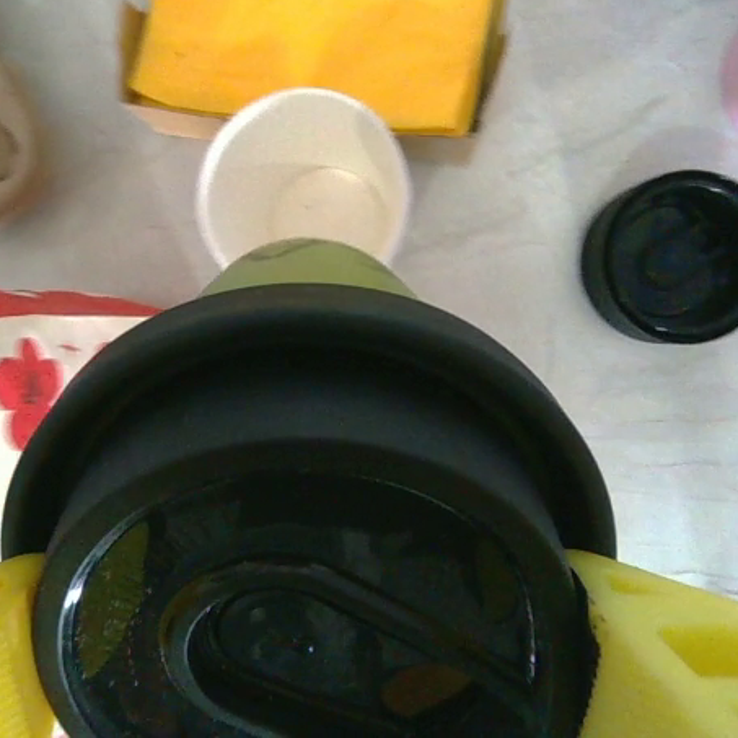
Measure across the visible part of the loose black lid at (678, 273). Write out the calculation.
Real size ~ 8.8 cm
Edge pixels: (678, 171), (678, 342)
Size in the image = 342 - 171 = 171 px
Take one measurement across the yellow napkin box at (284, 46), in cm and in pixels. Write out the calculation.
Real size ~ 21.9 cm
Edge pixels: (123, 46), (502, 46)
Size in the image = 502 - 123 = 379 px
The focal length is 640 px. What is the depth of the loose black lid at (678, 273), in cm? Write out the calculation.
Depth = focal length * real size / size in the image = 640 * 8.8 / 171 = 32.9 cm
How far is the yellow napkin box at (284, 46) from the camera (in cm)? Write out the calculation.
Depth = focal length * real size / size in the image = 640 * 21.9 / 379 = 37.0 cm
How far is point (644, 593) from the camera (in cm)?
7.5
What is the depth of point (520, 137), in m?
0.38
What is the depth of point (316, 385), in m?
0.07
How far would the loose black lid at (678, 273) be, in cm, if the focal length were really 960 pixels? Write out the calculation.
Depth = focal length * real size / size in the image = 960 * 8.8 / 171 = 49.4 cm
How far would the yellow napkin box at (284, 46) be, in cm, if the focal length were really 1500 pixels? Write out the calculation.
Depth = focal length * real size / size in the image = 1500 * 21.9 / 379 = 86.7 cm
